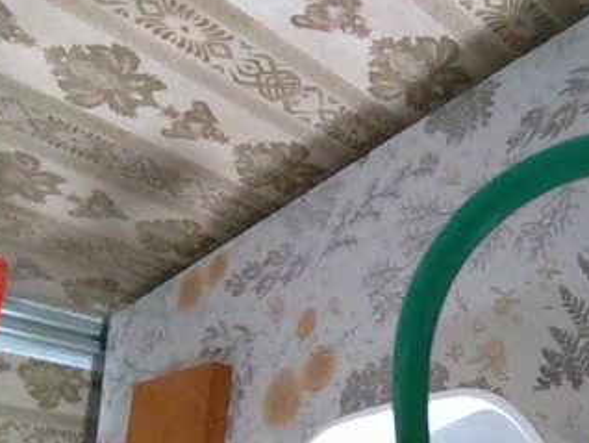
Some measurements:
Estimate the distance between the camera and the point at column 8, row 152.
55.7 cm

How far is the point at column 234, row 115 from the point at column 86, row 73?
9.4 cm

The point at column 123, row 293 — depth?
74.9 cm

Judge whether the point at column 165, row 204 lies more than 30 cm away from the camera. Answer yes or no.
yes

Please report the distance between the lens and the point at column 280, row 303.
53.2 cm

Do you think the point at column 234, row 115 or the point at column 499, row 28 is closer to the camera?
the point at column 499, row 28

